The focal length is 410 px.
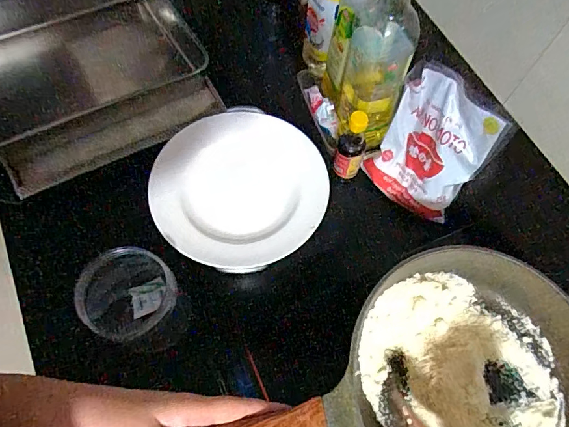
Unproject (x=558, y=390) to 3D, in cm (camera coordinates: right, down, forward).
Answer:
(27.6, 17.8, 40.0)

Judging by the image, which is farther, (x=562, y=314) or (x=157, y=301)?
(x=157, y=301)

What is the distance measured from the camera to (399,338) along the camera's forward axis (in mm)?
415

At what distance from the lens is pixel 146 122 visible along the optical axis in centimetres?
65.8

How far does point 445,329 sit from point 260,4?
0.732 m

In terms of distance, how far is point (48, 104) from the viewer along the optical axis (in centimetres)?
80.6

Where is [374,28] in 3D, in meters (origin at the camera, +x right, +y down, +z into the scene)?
(0.120, -0.244, 0.541)

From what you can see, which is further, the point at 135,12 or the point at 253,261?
the point at 135,12

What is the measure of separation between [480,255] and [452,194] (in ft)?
0.586

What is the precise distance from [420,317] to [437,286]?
0.037 m

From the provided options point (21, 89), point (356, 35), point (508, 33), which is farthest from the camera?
point (21, 89)

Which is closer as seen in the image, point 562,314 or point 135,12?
point 562,314

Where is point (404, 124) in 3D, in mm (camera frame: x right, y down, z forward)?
(171, -127, 581)

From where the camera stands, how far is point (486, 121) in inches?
19.14

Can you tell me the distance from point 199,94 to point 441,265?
17.93 inches

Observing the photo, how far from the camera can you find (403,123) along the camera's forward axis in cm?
58.0

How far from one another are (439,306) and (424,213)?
225 millimetres

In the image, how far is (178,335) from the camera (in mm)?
585

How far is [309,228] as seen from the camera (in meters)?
0.489

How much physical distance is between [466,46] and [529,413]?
398mm

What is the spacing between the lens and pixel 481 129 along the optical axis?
495 millimetres

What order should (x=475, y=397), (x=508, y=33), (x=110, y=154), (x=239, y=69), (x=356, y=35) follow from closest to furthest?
(x=475, y=397) → (x=508, y=33) → (x=356, y=35) → (x=110, y=154) → (x=239, y=69)

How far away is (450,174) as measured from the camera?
21.54 inches
